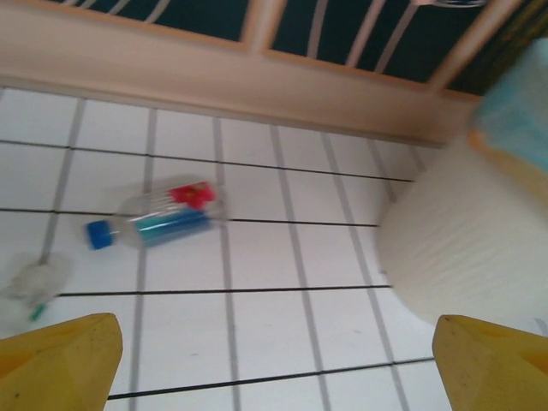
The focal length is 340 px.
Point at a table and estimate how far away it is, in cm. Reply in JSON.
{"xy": [300, 325], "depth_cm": 40.9}
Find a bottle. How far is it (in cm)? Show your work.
Position in the image: (158, 221)
Opposite edges: (87, 237), (222, 198)
Size in the image = √((222 - 87)² + (237 - 198)²) = 141 px
Actual size ≈ 17.9 cm
Depth = focal length · actual size / size in the image = 340 · 17.9 / 141 = 43.2 cm
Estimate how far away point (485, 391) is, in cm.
7.3
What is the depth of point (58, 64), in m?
0.489
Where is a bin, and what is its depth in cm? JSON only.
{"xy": [467, 248], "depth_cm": 35.3}
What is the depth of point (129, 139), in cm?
48.4
